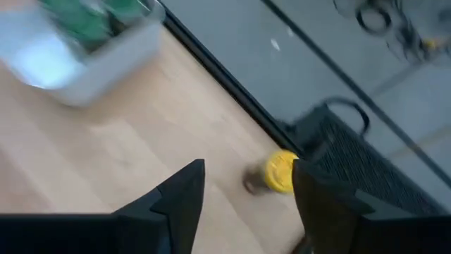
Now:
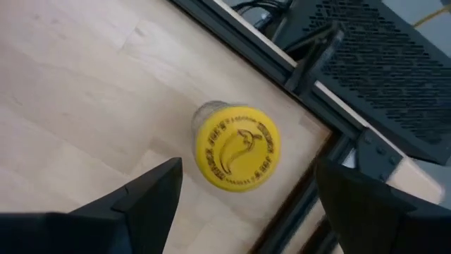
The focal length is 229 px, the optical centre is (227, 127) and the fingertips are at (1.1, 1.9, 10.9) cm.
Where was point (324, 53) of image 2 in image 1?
[319, 147]
